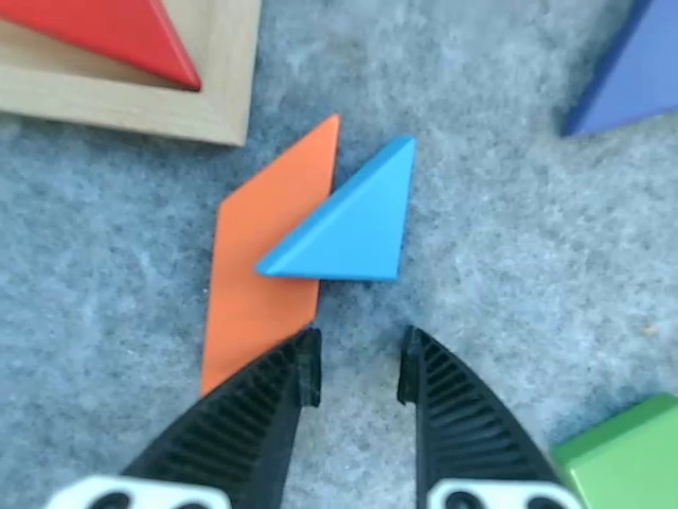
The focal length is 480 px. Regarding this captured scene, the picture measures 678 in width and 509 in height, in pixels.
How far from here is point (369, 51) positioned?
0.113 metres

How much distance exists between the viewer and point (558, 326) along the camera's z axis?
0.125m

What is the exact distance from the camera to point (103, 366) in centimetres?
12.0

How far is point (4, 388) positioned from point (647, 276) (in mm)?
167

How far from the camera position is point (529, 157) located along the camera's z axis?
11.8cm

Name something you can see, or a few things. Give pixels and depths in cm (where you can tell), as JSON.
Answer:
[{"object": "light blue triangle", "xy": [354, 228], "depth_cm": 10.4}, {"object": "orange parallelogram", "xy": [255, 276]}]

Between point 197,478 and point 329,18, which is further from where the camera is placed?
point 329,18

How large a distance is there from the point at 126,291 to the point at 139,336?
0.012 meters

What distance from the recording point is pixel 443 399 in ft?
0.316

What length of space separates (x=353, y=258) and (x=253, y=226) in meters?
0.025

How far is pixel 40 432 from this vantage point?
0.400ft

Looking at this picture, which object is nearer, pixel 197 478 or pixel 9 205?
pixel 197 478

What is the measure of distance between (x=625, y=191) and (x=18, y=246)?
0.150m

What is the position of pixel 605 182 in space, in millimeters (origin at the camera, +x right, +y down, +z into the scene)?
(63, -18, 120)

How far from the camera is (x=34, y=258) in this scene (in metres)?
0.116

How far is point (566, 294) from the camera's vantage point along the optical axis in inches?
4.86

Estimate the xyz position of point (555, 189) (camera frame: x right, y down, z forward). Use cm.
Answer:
(5.1, -1.6, 12.0)
